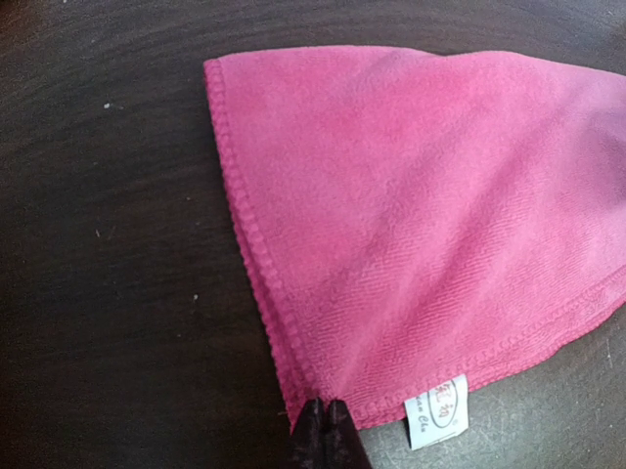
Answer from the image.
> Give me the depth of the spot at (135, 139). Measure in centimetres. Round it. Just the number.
11
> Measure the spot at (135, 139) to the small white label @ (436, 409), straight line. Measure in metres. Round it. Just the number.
0.15
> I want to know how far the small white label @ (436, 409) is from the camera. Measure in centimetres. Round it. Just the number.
10
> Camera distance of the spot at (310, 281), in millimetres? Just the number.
104
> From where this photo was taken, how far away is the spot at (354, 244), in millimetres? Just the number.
108
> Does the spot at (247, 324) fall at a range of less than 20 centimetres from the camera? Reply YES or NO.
YES
